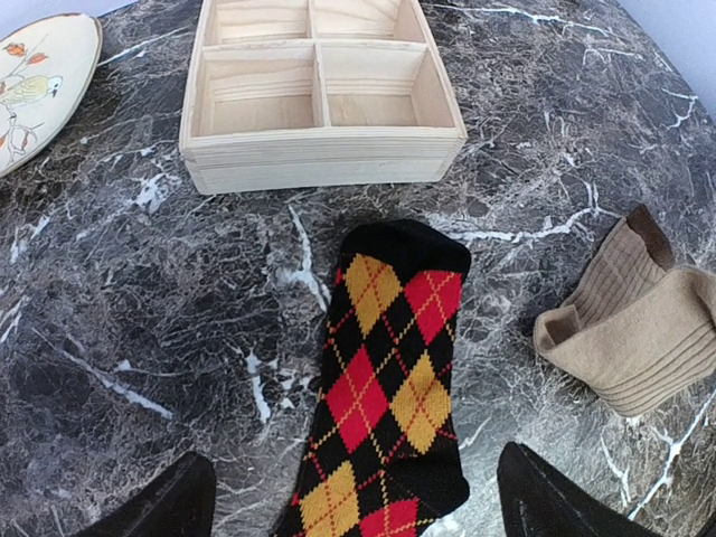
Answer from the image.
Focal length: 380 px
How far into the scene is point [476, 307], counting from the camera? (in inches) 9.1 in
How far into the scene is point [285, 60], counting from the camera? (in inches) 8.8 in
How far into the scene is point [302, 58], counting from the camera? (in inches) 8.8 in
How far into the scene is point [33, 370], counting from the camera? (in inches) 7.2 in
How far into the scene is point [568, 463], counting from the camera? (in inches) 8.1 in
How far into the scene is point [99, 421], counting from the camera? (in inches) 7.2 in
